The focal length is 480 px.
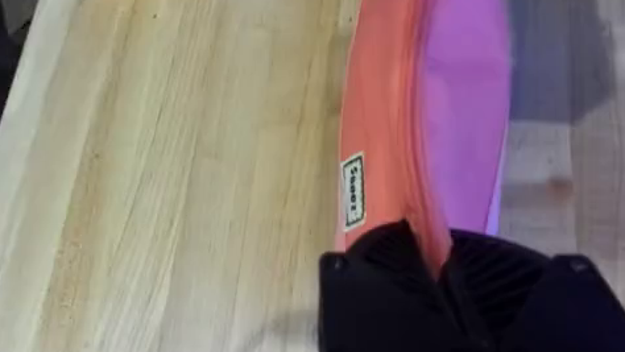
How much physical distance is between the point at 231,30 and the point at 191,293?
189mm

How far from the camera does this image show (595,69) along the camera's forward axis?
10.81 inches

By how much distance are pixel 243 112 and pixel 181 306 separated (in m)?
0.13

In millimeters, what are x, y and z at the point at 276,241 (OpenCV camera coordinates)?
(-22, 40, 287)

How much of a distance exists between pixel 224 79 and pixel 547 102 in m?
0.21

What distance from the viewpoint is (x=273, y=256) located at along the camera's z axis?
11.17 inches

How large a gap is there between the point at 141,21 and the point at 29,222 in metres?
0.17

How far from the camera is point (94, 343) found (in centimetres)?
29.4

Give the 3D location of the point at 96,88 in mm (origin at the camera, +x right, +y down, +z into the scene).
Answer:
(-164, -66, 369)

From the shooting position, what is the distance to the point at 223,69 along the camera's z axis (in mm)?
344

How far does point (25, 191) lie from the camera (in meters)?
0.35

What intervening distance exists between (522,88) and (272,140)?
15.3 centimetres

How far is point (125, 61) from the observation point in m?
0.37

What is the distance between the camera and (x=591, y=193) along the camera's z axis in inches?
9.89

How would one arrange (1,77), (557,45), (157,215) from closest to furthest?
1. (557,45)
2. (157,215)
3. (1,77)

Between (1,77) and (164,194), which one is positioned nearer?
(164,194)

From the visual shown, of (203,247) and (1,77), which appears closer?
(203,247)

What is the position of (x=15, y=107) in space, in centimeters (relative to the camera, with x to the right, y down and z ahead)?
(-23.7, -5.4, 38.5)

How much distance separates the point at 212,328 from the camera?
278mm

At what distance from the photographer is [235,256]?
29.0cm

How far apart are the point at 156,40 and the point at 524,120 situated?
0.27 metres

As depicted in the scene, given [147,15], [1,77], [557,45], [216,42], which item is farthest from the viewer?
[1,77]

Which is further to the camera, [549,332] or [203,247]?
[203,247]
